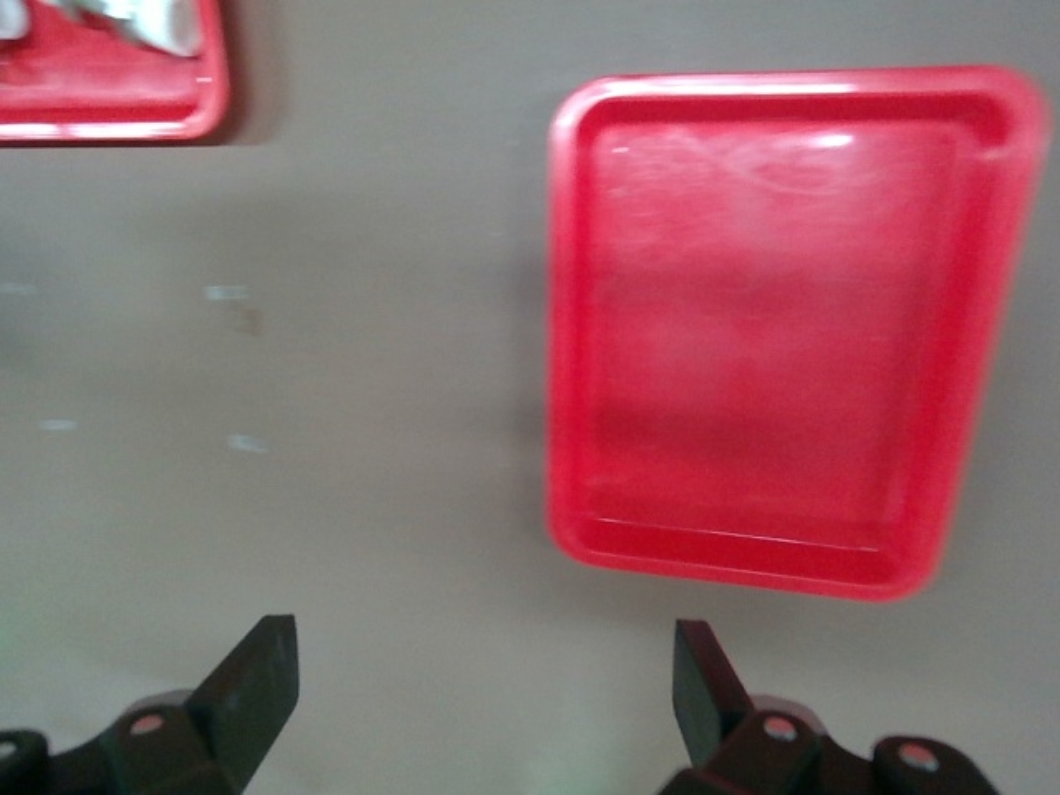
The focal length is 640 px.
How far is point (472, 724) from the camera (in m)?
0.605
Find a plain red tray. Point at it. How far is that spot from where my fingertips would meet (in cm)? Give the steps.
Where the fingertips would meet: pixel (491, 633), depth ≈ 16.4 cm
Plain red tray: pixel (785, 247), depth ≈ 40.5 cm
Ahead = object depth - fingertip depth = 40.5 - 16.4 = 24.1 cm
Right of the fingertips ≈ 17.0 cm
Down from the fingertips ≈ -15.6 cm
Straight-line distance = √(ahead² + right² + down²) = √(24.1² + 17.0² + (-15.6)²) = 33.4 cm
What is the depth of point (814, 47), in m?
0.368
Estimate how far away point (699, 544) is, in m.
0.475
